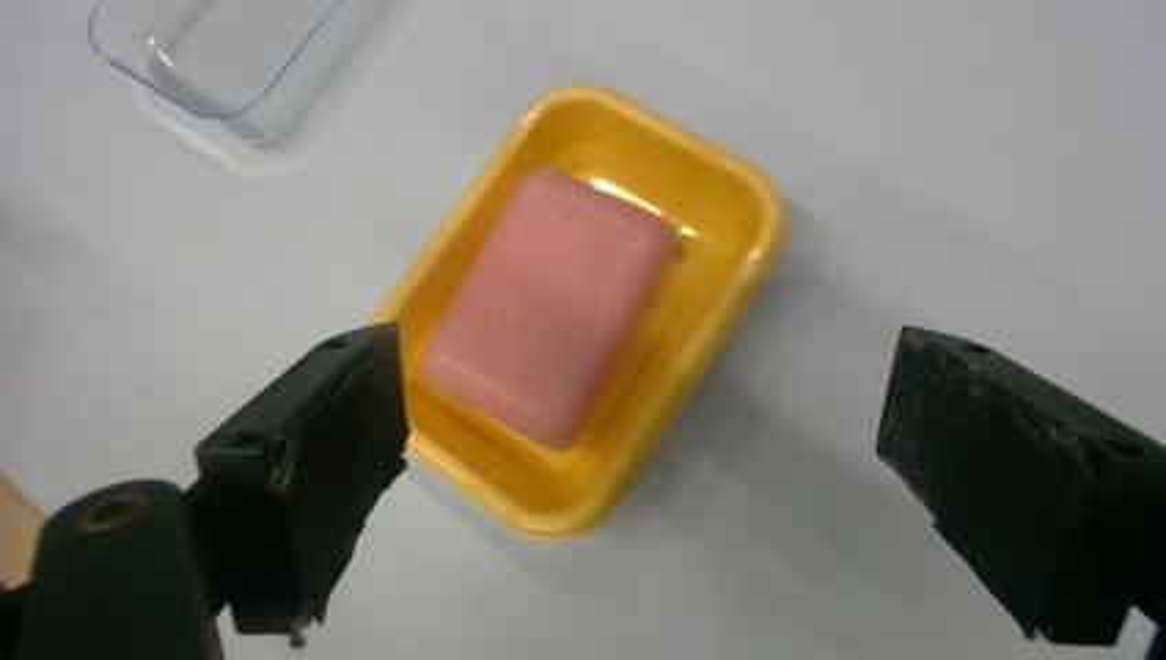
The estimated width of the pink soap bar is 2.0 inches.
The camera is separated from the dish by 7.5 inches.
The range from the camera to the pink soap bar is 6.9 inches.
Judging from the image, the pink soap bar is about 2.9 inches long.
